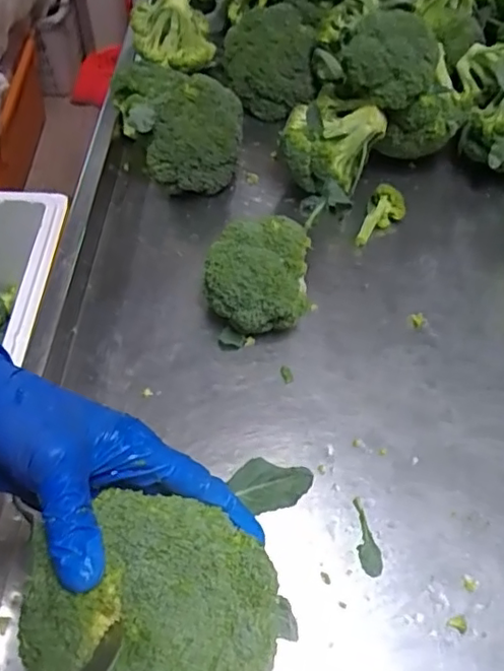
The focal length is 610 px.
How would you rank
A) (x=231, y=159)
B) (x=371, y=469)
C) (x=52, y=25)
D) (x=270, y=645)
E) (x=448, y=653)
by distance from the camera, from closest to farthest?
(x=270, y=645) < (x=448, y=653) < (x=371, y=469) < (x=231, y=159) < (x=52, y=25)

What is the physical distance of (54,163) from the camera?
198.2 cm

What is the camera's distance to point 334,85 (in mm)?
661

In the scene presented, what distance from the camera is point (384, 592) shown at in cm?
47.2

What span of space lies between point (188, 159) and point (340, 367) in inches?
10.55

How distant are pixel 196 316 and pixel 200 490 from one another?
1.024ft

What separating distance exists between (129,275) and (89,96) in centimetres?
151.6

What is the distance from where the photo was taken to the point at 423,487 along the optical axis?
0.526 metres

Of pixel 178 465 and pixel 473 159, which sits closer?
pixel 178 465

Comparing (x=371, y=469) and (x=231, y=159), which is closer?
(x=371, y=469)

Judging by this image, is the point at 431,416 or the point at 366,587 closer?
the point at 366,587

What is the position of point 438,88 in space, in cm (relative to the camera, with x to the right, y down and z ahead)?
(19.5, -26.0, 66.4)

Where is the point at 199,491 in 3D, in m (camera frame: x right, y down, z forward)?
(-0.027, 0.079, 0.306)

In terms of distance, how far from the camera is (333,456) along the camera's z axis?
0.530m

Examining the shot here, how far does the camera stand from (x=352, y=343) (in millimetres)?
606

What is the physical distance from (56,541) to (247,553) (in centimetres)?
8.6

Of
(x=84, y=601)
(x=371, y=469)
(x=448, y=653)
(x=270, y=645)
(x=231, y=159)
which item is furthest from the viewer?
(x=231, y=159)

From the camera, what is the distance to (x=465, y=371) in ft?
1.949

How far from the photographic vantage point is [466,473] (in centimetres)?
53.4

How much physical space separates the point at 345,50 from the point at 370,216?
6.72 inches

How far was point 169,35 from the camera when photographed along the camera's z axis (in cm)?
76.2

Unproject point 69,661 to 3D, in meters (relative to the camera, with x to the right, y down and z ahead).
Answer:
(-0.078, 0.140, 0.253)

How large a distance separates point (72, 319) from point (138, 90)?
28.1 cm
